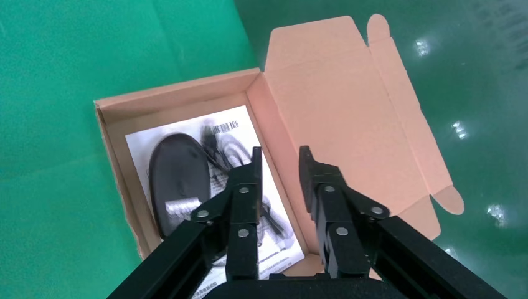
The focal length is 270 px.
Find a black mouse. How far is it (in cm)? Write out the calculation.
Position in the image: (179, 167)
Edge pixels: (150, 188), (210, 182)
Size in the image = √((210 − 150)² + (188 − 182)²) = 60 px
Physical size ≈ 6.2 cm
Depth = focal length × physical size ÷ size in the image = 270 × 6.2 ÷ 60 = 27.9 cm
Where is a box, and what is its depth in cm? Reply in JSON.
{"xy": [330, 101], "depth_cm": 33.5}
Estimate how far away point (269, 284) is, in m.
0.07
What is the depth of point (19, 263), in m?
0.23
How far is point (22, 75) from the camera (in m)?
0.27
